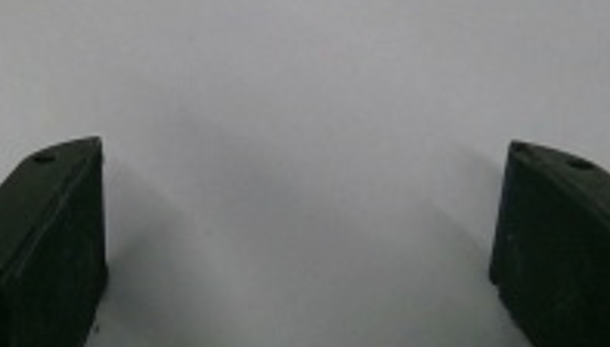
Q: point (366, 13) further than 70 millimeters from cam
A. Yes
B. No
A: A
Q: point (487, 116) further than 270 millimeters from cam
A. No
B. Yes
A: A
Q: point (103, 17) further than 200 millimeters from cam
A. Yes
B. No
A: B
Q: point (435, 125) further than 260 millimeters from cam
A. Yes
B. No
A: B
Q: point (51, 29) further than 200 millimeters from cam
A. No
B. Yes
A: A
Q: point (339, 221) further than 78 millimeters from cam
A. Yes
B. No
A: A
